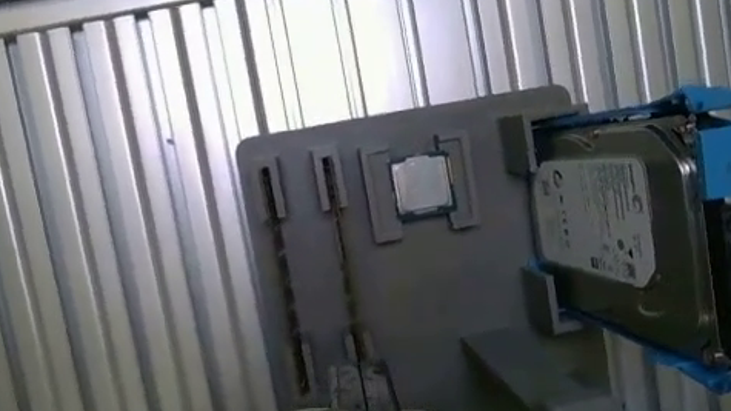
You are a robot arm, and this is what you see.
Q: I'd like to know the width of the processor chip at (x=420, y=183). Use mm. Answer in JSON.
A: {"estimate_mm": 33}
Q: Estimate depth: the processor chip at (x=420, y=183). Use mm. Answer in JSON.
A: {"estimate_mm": 357}
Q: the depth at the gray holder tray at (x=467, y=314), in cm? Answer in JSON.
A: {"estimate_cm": 37.6}
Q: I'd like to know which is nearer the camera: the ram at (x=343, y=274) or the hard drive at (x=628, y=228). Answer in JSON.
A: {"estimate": "hard drive"}
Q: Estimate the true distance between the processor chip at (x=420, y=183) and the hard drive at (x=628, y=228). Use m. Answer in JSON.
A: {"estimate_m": 0.119}
